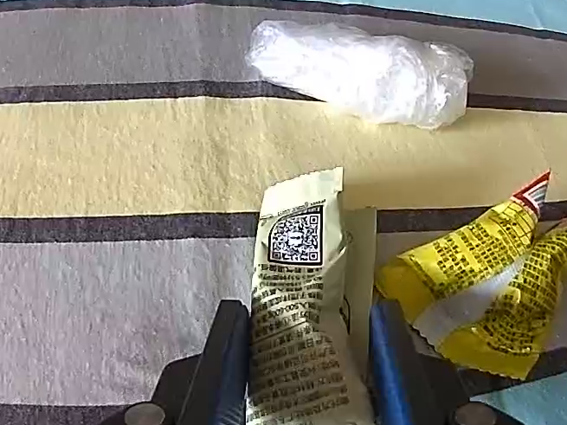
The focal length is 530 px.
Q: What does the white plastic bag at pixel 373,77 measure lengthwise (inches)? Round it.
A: 3 inches.
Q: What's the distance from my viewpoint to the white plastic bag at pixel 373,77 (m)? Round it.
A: 0.17 metres.
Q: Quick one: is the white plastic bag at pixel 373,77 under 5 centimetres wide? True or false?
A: True.
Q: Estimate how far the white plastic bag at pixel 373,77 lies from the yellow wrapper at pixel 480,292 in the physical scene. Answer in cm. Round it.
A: 8 centimetres.
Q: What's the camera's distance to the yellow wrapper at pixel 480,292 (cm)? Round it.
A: 13 centimetres.
